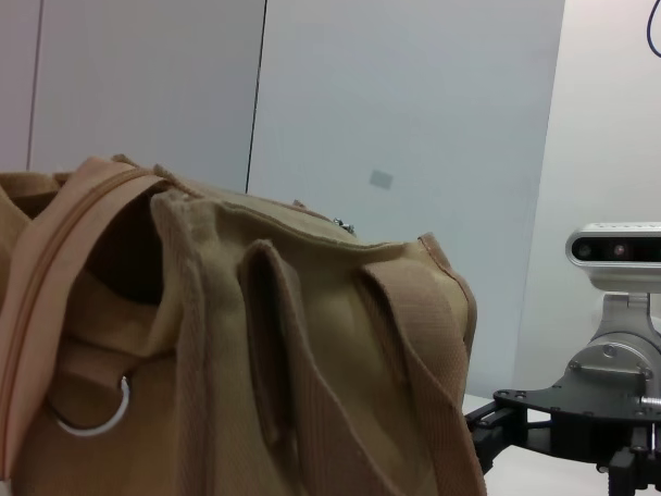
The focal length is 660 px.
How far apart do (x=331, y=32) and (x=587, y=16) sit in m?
0.703

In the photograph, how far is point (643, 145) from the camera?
135.3 centimetres

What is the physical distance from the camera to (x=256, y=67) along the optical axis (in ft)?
3.059

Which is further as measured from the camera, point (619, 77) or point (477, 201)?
point (619, 77)

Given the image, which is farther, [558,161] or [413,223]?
[558,161]

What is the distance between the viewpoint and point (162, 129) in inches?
29.51

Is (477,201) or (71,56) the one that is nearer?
(71,56)

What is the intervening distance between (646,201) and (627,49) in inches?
12.09

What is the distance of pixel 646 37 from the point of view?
133.9 cm

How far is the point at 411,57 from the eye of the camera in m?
0.871

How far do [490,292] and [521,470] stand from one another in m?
0.278

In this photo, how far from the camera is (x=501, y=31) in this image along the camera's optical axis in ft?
2.751

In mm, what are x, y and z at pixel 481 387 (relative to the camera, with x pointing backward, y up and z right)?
(-866, -182, 196)

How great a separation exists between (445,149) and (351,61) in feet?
0.577

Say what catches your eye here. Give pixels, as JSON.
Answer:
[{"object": "metal ring", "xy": [91, 421]}]

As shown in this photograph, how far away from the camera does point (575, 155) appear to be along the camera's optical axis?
138.5 cm

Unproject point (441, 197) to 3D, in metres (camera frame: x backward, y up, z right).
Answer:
(-0.867, 0.066, 0.145)

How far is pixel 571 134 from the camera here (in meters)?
1.386
